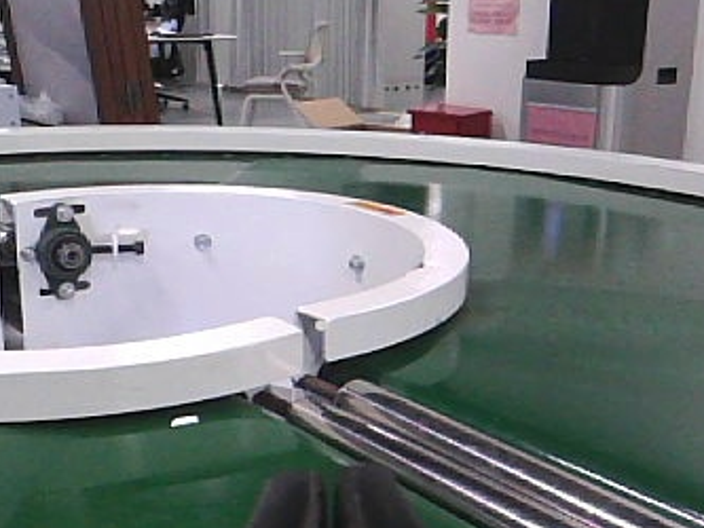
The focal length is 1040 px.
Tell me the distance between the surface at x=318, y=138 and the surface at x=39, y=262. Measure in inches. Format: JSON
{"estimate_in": 27.7}
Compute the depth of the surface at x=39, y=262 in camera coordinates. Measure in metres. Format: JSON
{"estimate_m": 1.125}
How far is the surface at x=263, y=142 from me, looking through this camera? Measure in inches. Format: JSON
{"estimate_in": 68.6}
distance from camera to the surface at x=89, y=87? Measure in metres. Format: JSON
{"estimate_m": 2.129}
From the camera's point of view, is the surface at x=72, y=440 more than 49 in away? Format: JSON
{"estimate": false}
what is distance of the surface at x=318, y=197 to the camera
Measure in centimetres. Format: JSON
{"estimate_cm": 114.8}
